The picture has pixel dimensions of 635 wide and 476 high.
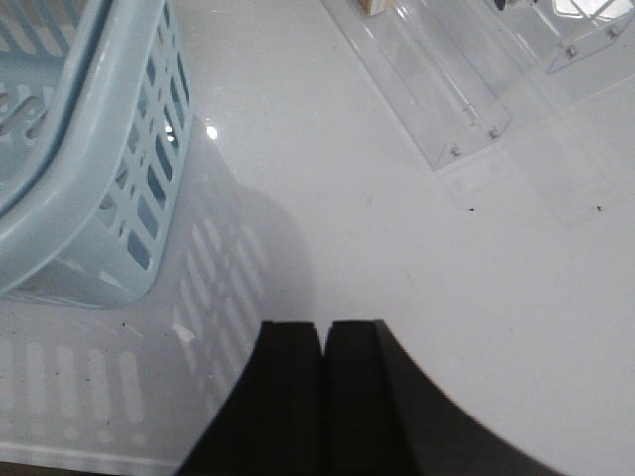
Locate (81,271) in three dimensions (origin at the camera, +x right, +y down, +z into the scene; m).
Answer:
(-0.100, 0.019, 0.212)

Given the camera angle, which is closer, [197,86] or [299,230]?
[299,230]

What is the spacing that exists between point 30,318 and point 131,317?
2.48 inches

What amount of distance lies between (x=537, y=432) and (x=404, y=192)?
0.559 ft

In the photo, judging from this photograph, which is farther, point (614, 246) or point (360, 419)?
point (614, 246)

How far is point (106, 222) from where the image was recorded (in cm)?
21.5

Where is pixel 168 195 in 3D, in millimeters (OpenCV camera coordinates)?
(-93, -19, 310)

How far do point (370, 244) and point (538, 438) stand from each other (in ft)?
0.501

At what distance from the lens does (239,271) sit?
1.068 feet

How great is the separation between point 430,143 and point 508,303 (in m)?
0.126

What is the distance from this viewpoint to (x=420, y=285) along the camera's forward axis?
1.062ft

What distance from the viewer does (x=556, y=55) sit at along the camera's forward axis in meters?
0.278

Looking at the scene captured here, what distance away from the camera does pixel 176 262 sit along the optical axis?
1.072 feet

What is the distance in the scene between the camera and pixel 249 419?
80 millimetres

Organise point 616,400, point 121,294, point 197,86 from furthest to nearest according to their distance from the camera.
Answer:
point 197,86 → point 616,400 → point 121,294

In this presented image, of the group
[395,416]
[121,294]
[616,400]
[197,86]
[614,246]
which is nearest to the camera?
[395,416]

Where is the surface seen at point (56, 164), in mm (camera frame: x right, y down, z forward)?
(-74, -18, 142)

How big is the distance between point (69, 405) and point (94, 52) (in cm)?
22.4

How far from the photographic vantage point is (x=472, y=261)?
330 mm

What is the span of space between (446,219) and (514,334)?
0.282ft

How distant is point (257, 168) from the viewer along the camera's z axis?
0.352 meters

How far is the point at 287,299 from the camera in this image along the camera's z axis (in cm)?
31.9

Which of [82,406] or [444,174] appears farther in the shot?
[444,174]
